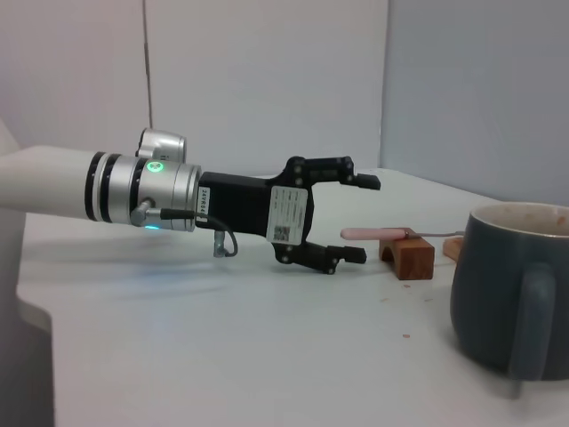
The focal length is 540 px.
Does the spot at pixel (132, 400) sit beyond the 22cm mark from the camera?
Yes
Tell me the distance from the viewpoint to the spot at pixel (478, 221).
~31.9cm
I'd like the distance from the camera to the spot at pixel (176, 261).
~50.3cm
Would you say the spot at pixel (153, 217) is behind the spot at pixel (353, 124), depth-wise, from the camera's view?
No
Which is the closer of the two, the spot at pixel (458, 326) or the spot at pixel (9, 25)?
The spot at pixel (458, 326)
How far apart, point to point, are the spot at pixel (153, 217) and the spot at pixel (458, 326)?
~23.9cm
